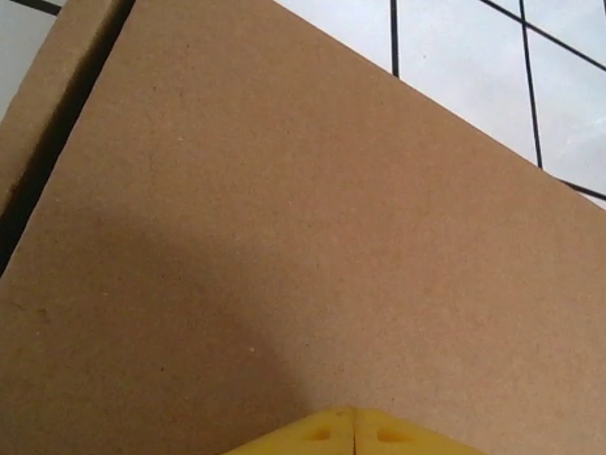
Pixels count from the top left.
Operator: depth from camera for the point at 564,395
Reply in plain English.
Robot: Its depth is about 15.6 centimeters.
Operator: I want to know how far the point at 260,71 is from the camera. Reply in plain English.
Robot: 13.5 centimeters or so.
Operator: distance from the point at 564,395 to the point at 260,71? Reply in plain English.
Robot: 13.4 centimeters
Operator: So which is further, the point at 170,3 or the point at 204,341? Reply in plain English.
Robot: The point at 170,3, by depth.
Operator: Is distance camera to the point at 379,407 smaller than 20 centimeters? Yes or no?
Robot: yes
Operator: Work out how far the point at 233,204 is from the camera's viewpoint. Reply in plain English.
Robot: I'd estimate 12.0 centimeters.
Operator: please estimate depth for the point at 12,409
Reply in plain English.
Robot: It's roughly 8.7 centimeters from the lens.
